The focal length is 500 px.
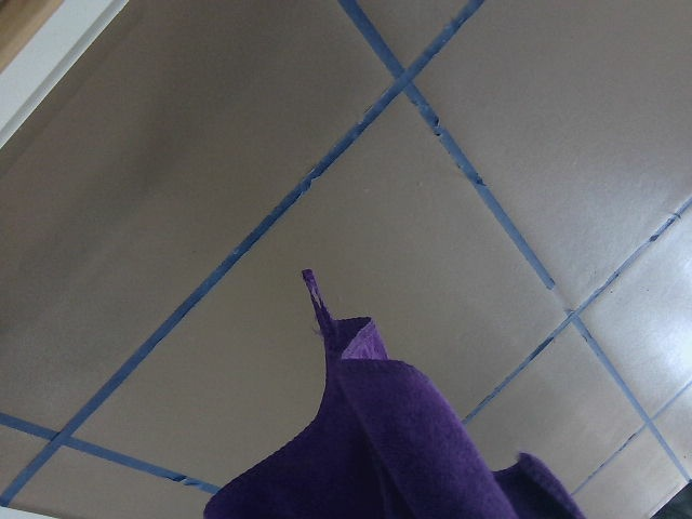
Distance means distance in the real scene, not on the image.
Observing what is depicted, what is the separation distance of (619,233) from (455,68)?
0.32m

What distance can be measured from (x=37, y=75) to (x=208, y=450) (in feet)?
1.14

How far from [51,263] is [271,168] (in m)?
0.17

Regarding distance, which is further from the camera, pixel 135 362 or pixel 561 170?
pixel 561 170

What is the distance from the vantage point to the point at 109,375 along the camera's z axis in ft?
1.31

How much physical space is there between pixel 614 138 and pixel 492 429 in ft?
1.28

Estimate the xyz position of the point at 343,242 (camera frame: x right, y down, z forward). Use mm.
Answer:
(-3, -17, 433)

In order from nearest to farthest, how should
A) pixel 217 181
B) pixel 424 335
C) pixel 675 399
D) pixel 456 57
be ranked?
pixel 217 181 < pixel 456 57 < pixel 424 335 < pixel 675 399

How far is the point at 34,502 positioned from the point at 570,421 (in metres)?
0.68

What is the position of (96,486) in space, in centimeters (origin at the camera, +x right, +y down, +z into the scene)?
(-22.2, 19.9, 44.5)

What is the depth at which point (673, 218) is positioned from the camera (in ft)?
2.02

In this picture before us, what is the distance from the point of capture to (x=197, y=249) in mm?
380

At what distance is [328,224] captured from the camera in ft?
1.37

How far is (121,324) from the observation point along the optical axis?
384 mm

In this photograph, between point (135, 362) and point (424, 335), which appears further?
point (424, 335)

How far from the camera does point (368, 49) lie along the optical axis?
0.36m

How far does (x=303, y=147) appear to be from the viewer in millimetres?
377

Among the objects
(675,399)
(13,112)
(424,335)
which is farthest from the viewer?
(675,399)

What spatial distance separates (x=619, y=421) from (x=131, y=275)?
2.605 feet

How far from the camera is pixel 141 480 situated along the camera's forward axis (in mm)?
464

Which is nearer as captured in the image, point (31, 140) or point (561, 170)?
point (31, 140)

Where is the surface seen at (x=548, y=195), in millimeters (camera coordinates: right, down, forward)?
(204, -68, 508)

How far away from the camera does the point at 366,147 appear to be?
39.9cm
